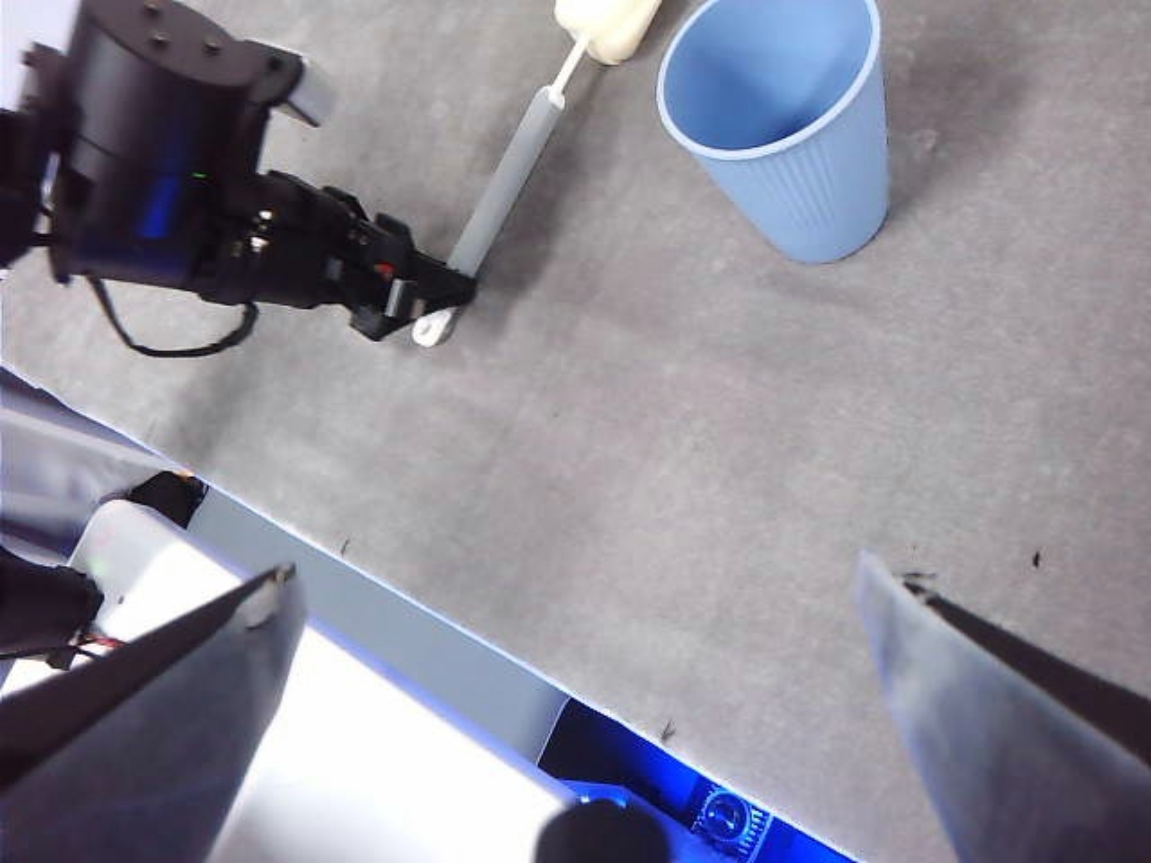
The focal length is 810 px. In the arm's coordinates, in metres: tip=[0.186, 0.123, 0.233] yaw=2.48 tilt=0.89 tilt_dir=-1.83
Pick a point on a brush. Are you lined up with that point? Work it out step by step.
Brush: at (506, 178)
Going straight down, the gripper lands at: (834, 709)
Offset right in the picture ≈ -0.152 m
Offset up in the picture ≈ 0.303 m
Picture right, in the arm's axes = (cos(yaw), sin(yaw)) = (cos(2.48), sin(2.48)) = (-0.789, 0.614)
Picture up, in the arm's axes = (-sin(yaw), cos(yaw)) = (-0.614, -0.789)
Move = offset right × picture right + offset up × picture up = -0.152 × (-0.789, 0.614) + 0.303 × (-0.614, -0.789) = (-0.066, -0.332) m
Target = tip + move = (0.186, 0.123) + (-0.066, -0.332) = (0.120, -0.209) m
Length of the move = √((-0.066)² + (-0.332)²) = 0.338 m
Lined up (within 0.02 m)? 0.338 ≥ 0.02, so no
